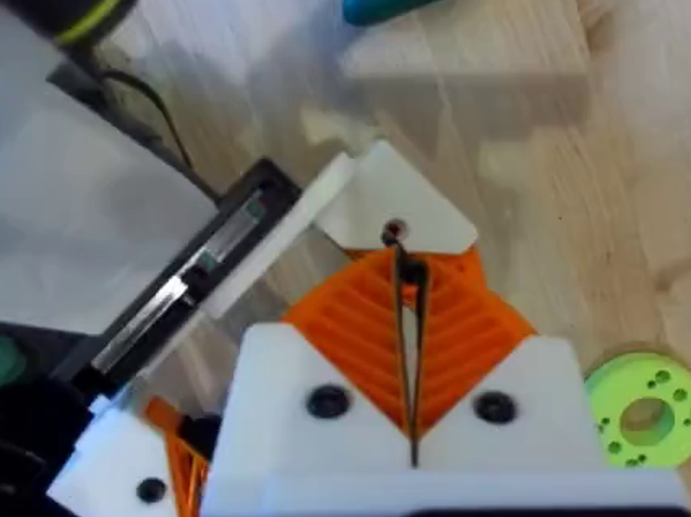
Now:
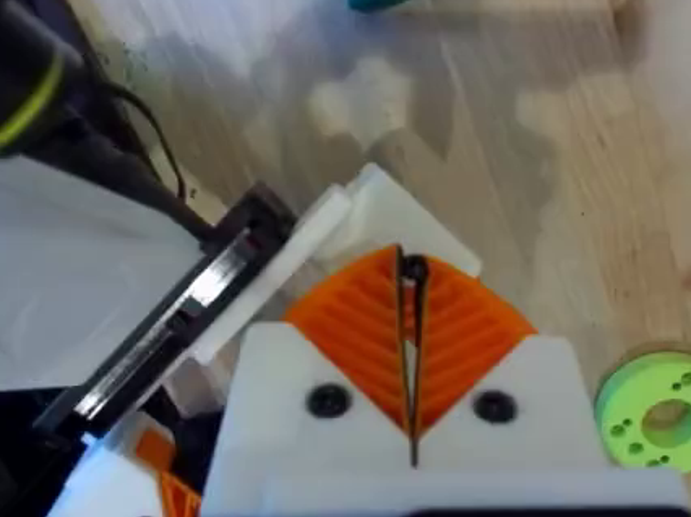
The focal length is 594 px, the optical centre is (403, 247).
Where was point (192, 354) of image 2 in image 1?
[205, 309]
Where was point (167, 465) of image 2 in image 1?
[175, 430]
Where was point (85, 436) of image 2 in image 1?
[97, 400]
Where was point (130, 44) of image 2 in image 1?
[131, 52]
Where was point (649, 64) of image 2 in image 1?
[618, 78]
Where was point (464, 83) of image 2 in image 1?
[449, 94]
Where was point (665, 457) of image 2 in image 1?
[642, 456]
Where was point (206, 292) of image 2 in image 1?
[220, 248]
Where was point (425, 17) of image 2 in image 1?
[413, 31]
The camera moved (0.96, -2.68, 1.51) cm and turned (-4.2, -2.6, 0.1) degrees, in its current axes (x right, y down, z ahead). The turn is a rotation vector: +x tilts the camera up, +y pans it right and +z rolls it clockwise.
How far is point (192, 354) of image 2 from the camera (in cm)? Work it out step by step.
Match in image 1: (205, 309)
Lens distortion: small
Without the rotation = (205, 309) rotated by (4.2, 2.6, -0.1) degrees = (235, 265)
Parallax in y = 265 − 354 = -89 px
Pixels from centre = 265 − 247 = 18 px
Depth = (focal length × move down − pixels from centre × move ahead) ÷ parallax = (594 × (-2.68) − 18 × 1.51) ÷ (-89) = (-1591.92 − 27.18) ÷ (-89) = -1619.1 ÷ (-89) = 18.2 cm
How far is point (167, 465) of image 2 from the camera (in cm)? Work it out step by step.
Match in image 1: (175, 430)
Lens distortion: small
Without the rotation = (175, 430) rotated by (4.2, 2.6, -0.1) degrees = (210, 381)
Parallax in y = 381 − 465 = -84 px
Pixels from centre = 381 − 247 = 134 px
Depth = (focal length × move down − pixels from centre × move ahead) ÷ parallax = (594 × (-2.68) − 134 × 1.51) ÷ (-84) = (-1591.92 − 202.34) ÷ (-84) = -1794.26 ÷ (-84) = 21.4 cm
